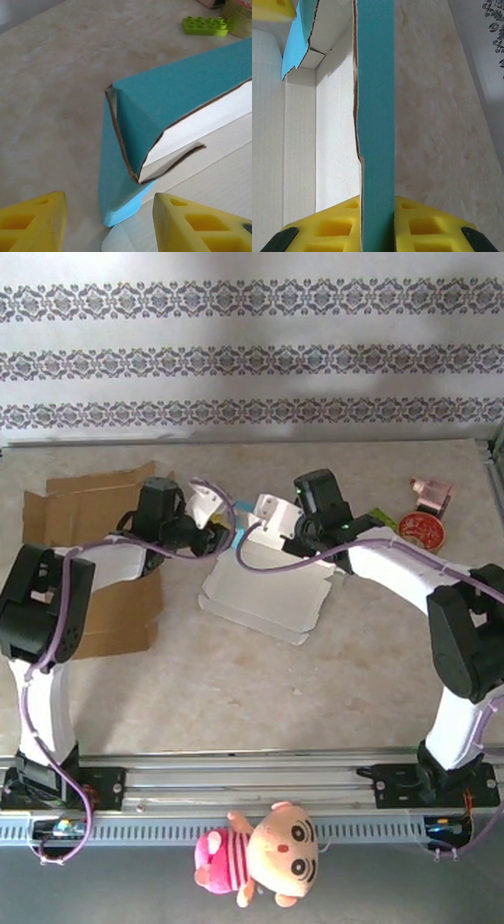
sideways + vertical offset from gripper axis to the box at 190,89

right: 1.0 inches; up: 2.2 inches

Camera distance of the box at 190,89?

2.5 inches

